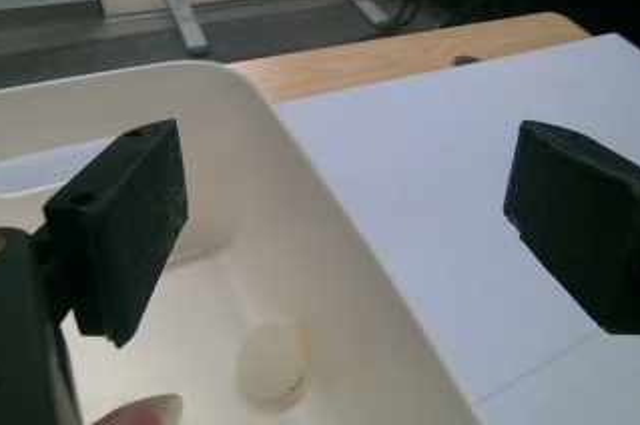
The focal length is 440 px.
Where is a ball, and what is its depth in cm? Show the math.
Position in the image: (271, 359)
Endpoints: (272, 321), (272, 399)
Size in the image = 399 − 321 = 78 px
True size ≈ 4.1 cm
Distance from the camera = focal length × true size / size in the image = 440 × 4.1 / 78 = 23.1 cm
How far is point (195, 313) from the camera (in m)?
0.285
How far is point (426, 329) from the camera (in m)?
0.160
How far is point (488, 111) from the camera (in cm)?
47.1
